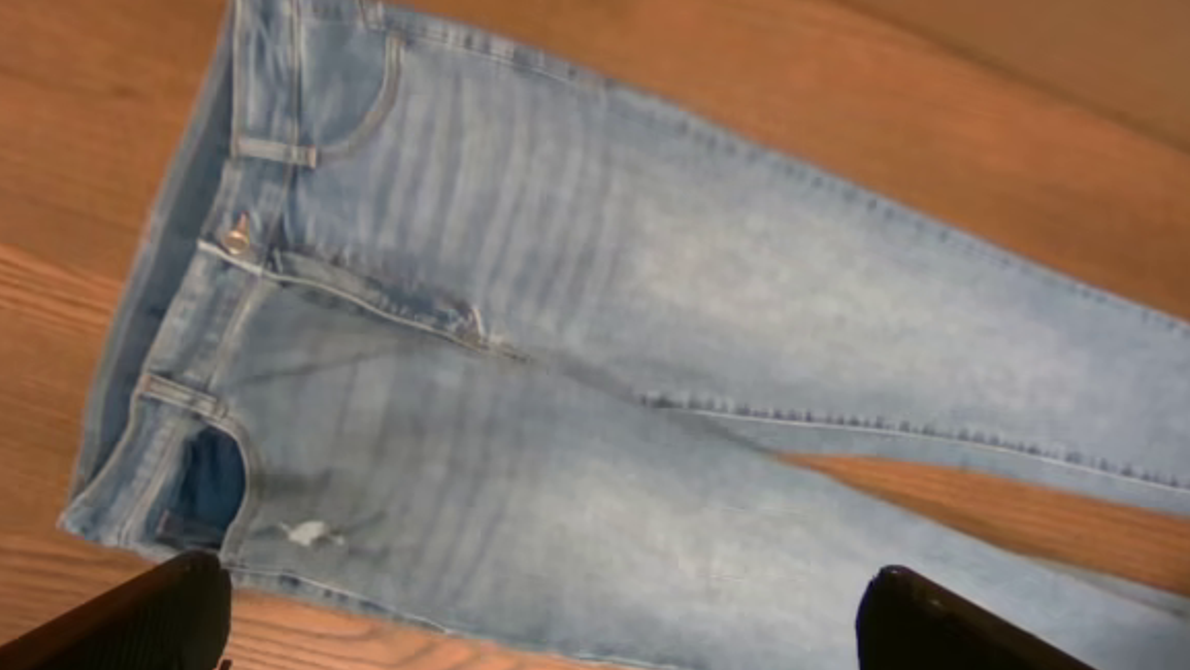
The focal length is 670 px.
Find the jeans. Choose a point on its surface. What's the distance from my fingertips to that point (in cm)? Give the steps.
Where the fingertips would meet: pixel (544, 589), depth ≈ 9.5 cm
Jeans: pixel (508, 302), depth ≈ 45.6 cm
Ahead = object depth − fingertip depth = 45.6 − 9.5 = 36.1 cm
Right of the fingertips ≈ -2.8 cm
Down from the fingertips ≈ -6.8 cm
Total distance = √(ahead² + right² + down²) = √(36.1² + (-2.8)² + (-6.8)²) = 36.8 cm
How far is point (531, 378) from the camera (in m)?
0.456
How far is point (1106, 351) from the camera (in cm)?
54.2
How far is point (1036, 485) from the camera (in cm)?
52.3
